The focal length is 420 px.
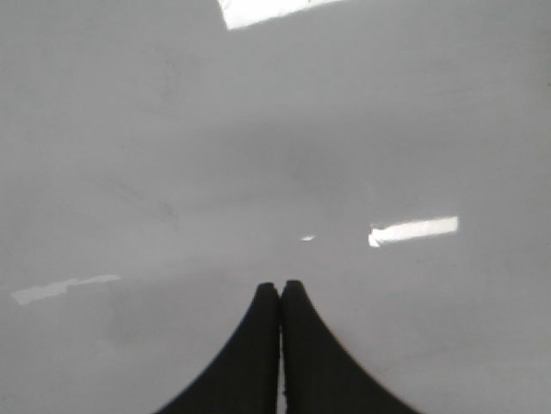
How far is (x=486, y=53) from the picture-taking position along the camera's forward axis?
0.172 meters

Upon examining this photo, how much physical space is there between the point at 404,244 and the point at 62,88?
0.569ft

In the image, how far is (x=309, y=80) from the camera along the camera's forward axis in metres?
0.184

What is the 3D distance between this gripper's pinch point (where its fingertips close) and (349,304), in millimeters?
73

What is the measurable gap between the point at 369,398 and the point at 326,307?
0.122m

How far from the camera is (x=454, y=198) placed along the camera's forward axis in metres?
0.175

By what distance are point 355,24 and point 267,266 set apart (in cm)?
11.1

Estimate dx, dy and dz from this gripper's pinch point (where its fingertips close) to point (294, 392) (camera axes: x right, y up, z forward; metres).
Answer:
(0.002, 0.001, -0.051)

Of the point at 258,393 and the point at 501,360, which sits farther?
the point at 501,360

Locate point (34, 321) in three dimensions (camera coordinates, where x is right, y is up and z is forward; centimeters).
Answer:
(-11.9, -6.0, 20.6)

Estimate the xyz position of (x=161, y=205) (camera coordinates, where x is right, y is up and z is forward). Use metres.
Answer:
(-0.054, -0.004, 0.196)

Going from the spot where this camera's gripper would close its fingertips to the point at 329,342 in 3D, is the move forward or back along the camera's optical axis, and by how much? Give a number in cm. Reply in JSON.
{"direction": "back", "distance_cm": 3.6}

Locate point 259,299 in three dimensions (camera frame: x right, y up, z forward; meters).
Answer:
(-0.005, -0.024, 0.101)

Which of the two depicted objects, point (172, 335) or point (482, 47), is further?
point (172, 335)

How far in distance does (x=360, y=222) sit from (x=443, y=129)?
51 mm

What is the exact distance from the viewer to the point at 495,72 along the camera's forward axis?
0.564 feet

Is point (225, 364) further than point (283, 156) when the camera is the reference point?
No

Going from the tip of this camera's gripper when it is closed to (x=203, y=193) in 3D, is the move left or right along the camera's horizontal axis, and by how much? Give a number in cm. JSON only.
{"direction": "left", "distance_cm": 3.5}

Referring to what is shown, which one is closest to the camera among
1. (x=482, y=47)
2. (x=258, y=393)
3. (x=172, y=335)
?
(x=258, y=393)

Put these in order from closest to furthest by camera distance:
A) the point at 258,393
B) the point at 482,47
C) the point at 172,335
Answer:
the point at 258,393
the point at 482,47
the point at 172,335

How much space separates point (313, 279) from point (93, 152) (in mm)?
119

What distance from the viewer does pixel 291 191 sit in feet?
0.610

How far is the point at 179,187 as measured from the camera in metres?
0.194

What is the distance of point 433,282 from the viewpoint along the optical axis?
177mm

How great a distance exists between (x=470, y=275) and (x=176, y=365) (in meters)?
0.135

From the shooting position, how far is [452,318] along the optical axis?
176 millimetres

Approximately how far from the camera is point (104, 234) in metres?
0.200
